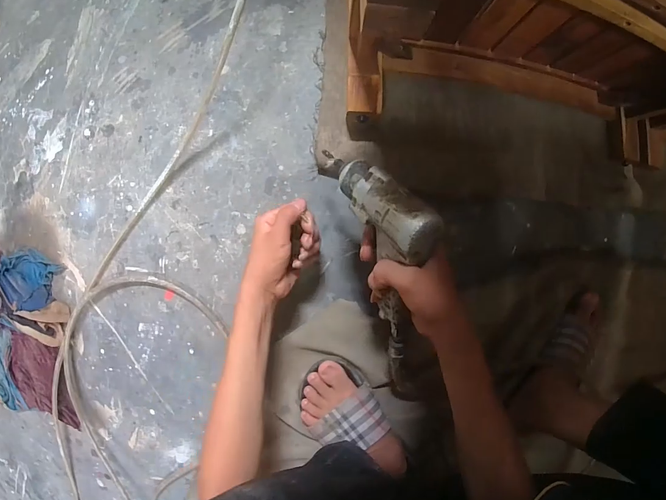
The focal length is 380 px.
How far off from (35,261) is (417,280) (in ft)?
1.991

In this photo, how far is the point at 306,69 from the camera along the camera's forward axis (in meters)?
0.491

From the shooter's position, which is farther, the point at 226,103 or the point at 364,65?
the point at 226,103

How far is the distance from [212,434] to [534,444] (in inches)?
20.69

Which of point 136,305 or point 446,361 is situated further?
point 136,305

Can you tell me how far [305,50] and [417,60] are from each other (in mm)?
160

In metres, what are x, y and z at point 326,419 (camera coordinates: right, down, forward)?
(-0.006, 0.233, 0.480)

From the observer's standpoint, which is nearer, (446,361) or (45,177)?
(446,361)

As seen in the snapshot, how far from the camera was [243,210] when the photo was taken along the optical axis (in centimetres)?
50.9

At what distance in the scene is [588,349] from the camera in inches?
18.39

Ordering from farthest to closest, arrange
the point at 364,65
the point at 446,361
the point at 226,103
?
the point at 226,103, the point at 364,65, the point at 446,361

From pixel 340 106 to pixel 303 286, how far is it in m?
0.258

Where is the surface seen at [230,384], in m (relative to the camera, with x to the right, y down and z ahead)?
(-0.109, 0.146, 0.376)

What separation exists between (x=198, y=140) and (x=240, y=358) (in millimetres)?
310

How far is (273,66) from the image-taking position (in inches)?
19.33

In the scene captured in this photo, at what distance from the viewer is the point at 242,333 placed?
395 mm

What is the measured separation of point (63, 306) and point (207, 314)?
269 mm

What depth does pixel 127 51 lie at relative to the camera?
18.83 inches

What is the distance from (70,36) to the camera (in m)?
0.469

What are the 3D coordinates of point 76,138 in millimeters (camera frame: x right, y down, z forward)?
(-416, -190, 488)

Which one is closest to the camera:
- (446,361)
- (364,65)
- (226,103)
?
(446,361)

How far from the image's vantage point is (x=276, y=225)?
1.341 ft

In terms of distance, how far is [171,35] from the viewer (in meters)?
0.483
